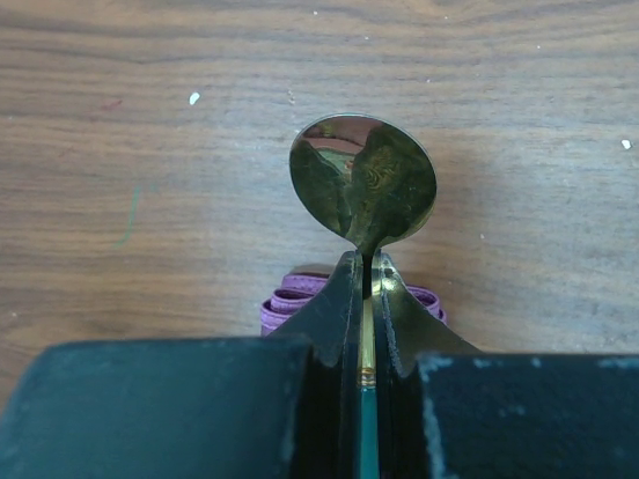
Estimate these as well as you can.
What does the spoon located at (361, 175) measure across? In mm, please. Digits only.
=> 43
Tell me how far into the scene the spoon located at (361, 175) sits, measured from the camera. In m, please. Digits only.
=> 0.123
